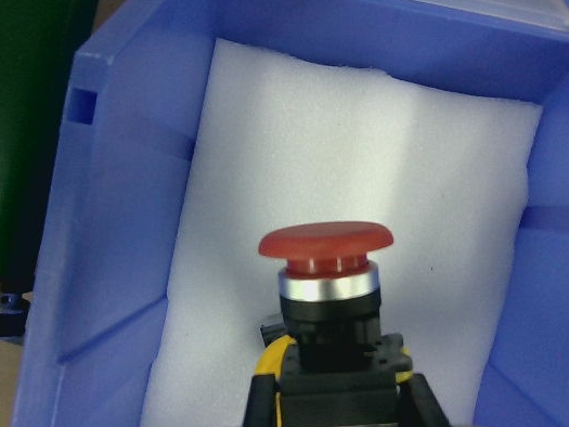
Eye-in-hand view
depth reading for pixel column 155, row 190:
8 inches.
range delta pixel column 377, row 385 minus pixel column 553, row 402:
-2 inches.
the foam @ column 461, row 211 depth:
10 inches.
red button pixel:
column 325, row 242
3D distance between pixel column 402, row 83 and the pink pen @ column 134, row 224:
Not visible.
